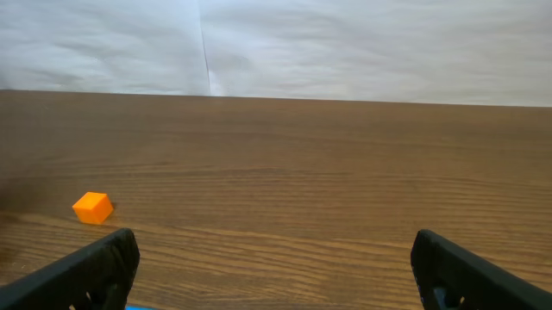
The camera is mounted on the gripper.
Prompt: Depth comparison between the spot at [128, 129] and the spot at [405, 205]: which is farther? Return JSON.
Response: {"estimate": "spot at [128, 129]"}

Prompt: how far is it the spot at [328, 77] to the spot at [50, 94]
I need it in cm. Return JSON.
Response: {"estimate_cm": 65.9}

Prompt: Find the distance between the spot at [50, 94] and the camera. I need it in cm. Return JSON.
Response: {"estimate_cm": 67.5}

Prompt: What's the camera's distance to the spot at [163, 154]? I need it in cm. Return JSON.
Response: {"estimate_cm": 45.7}

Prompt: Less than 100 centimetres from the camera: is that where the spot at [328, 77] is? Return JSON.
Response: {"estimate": true}

